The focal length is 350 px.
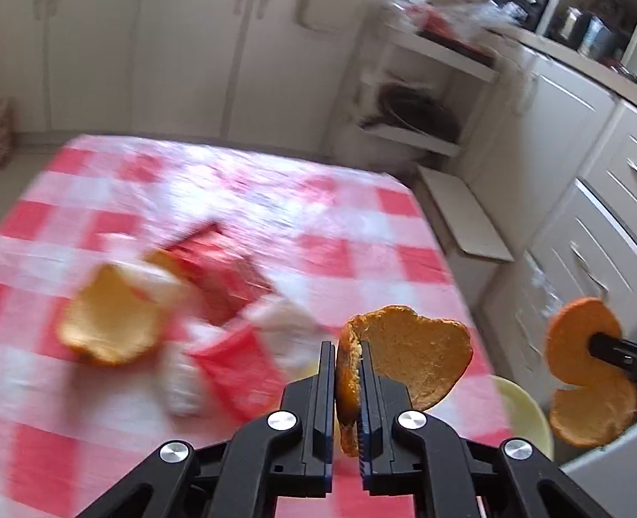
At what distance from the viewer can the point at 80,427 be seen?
168 millimetres

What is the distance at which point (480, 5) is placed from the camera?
0.75m

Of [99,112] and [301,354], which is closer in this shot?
[301,354]

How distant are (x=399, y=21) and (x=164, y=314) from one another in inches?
36.00

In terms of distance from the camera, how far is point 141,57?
0.89 metres

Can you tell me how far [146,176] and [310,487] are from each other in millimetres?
391

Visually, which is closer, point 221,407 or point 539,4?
point 221,407

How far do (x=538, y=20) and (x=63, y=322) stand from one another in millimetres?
1406

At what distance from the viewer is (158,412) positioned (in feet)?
0.65

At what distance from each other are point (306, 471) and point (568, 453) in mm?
1047

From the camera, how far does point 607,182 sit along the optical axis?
50.9 cm

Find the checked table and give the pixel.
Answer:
(59,439)

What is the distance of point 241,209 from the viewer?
0.37m

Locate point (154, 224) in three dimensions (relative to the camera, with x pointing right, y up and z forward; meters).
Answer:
(-0.164, 0.034, 0.317)

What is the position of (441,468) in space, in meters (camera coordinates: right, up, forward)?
(0.025, -0.044, 0.059)

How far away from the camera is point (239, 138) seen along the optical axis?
1.17 metres

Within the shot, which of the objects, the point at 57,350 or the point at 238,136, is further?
the point at 238,136

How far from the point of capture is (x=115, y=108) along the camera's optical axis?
100.1 centimetres
